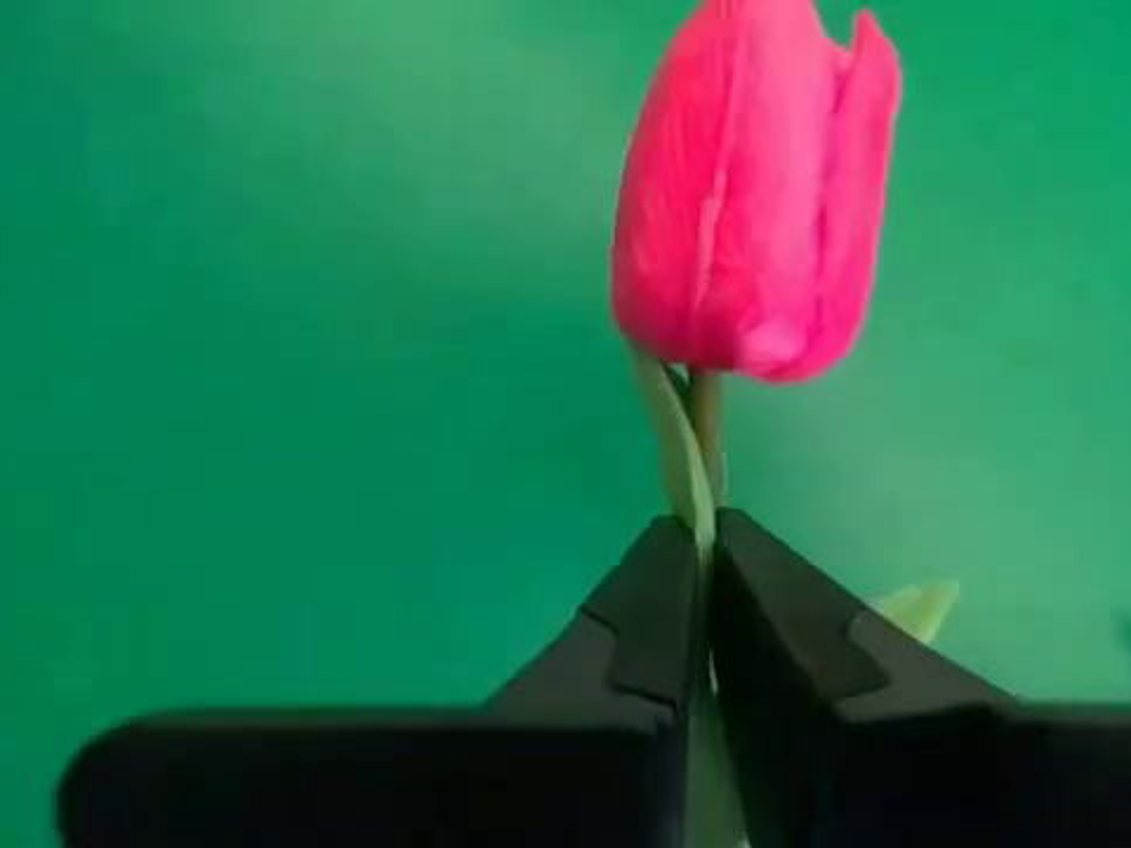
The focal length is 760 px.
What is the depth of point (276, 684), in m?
0.196
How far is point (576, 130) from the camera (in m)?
0.186
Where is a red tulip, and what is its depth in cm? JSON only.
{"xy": [755, 191], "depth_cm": 8.8}
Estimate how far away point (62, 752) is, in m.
0.195
